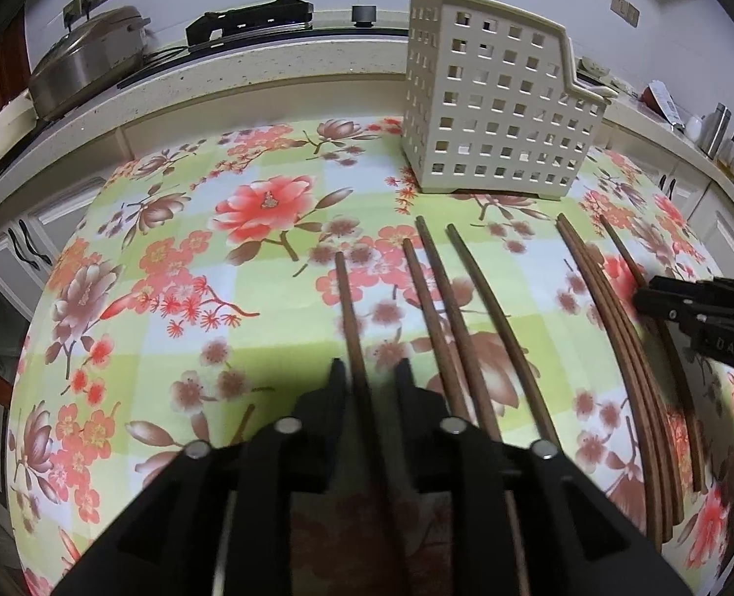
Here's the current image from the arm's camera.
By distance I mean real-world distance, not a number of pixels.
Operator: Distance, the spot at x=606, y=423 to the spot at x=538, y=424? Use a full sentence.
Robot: The distance from the spot at x=606, y=423 to the spot at x=538, y=424 is 4.8 cm.
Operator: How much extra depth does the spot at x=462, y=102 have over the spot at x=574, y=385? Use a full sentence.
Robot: The spot at x=462, y=102 sits deeper in the scene than the spot at x=574, y=385, by 2.5 cm.
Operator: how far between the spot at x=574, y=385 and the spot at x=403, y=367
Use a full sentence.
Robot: From the spot at x=574, y=385 to the spot at x=403, y=367 it is 9.5 cm.
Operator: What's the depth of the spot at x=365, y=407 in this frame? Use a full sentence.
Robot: The spot at x=365, y=407 appears at a camera distance of 12.4 cm.
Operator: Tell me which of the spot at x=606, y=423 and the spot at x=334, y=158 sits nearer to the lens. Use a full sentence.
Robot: Comparing how far the spot at x=606, y=423 and the spot at x=334, y=158 are from the camera, the nearer is the spot at x=606, y=423.
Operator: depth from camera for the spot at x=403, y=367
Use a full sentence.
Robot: In camera coordinates, the spot at x=403, y=367 has a depth of 12.6 cm.
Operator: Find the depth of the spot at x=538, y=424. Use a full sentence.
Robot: The spot at x=538, y=424 sits 11.7 cm from the camera.
